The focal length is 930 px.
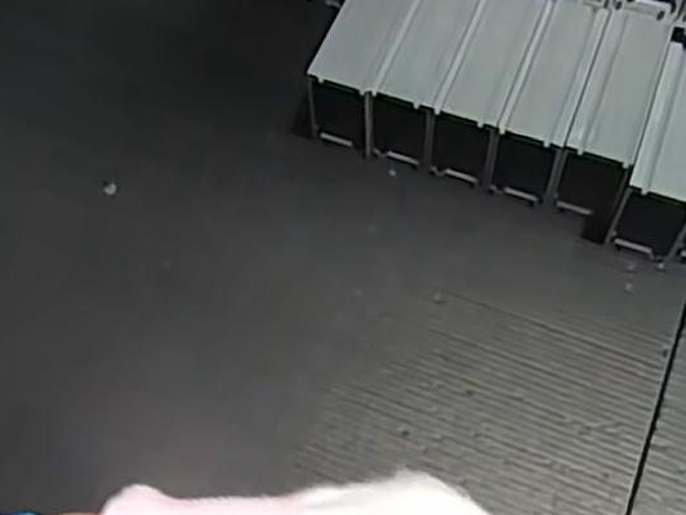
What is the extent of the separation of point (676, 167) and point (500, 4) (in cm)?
11.7

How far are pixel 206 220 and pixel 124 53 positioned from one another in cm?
11.9

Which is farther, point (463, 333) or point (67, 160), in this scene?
point (67, 160)

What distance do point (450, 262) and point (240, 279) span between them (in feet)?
0.32

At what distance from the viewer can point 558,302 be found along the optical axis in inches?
16.59

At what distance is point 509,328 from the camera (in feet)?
1.36

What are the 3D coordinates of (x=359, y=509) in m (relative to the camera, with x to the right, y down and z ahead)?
(0.004, 0.061, 0.224)

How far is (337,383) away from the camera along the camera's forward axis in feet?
1.32

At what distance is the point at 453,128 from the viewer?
0.42 m

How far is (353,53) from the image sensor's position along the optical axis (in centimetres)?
42.8

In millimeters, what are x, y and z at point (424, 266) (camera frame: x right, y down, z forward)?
(38, 4, 432)

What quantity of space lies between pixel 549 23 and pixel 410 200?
10.6 centimetres

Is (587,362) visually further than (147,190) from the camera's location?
No

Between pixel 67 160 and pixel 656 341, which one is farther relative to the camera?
pixel 67 160

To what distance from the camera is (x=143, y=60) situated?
1.638 feet

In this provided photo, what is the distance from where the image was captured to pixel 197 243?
0.44 metres

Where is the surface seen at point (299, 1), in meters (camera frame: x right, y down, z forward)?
(-0.024, -0.140, 0.512)

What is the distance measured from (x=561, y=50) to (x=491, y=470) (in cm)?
19.3

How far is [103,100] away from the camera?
48.4 cm

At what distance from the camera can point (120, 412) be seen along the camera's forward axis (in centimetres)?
39.7

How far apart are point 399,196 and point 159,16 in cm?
17.8
